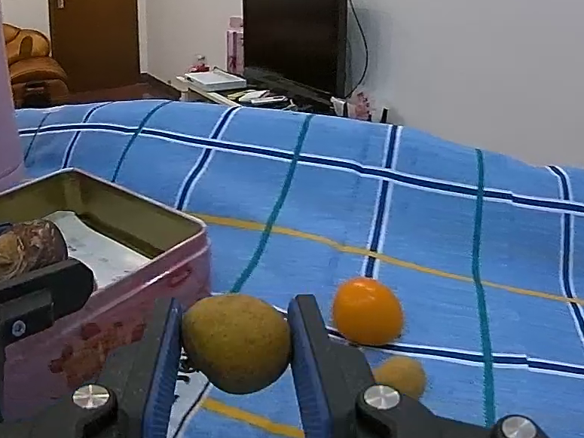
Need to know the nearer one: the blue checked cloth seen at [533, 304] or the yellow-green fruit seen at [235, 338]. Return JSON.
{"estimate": "yellow-green fruit"}
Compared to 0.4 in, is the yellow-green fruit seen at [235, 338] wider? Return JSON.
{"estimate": true}
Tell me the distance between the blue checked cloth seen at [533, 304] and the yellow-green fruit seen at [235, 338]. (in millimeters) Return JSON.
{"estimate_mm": 249}
